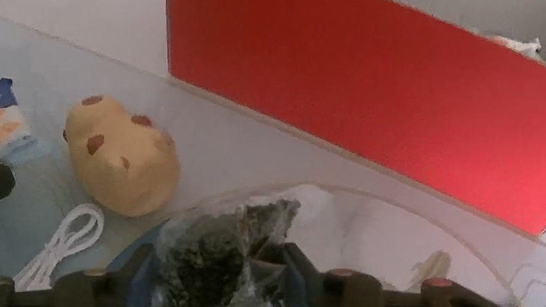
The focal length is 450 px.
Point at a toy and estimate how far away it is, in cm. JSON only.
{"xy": [124, 161], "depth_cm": 20.1}
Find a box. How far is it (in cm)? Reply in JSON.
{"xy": [332, 13], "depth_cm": 21.8}
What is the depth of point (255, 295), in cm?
12.8
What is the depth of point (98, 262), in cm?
21.4
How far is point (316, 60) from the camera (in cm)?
24.3
